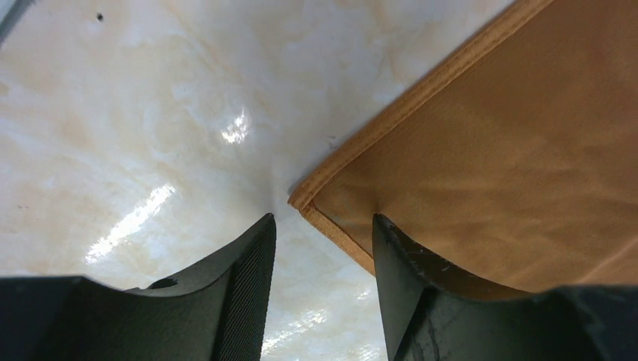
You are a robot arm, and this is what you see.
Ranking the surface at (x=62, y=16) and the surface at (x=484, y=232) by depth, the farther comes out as the surface at (x=484, y=232).
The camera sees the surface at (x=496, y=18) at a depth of 11 centimetres.
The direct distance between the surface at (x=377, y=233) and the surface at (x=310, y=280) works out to 6 centimetres.
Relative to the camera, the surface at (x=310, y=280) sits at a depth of 18 centimetres.
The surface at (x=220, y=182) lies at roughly 14 centimetres from the camera.
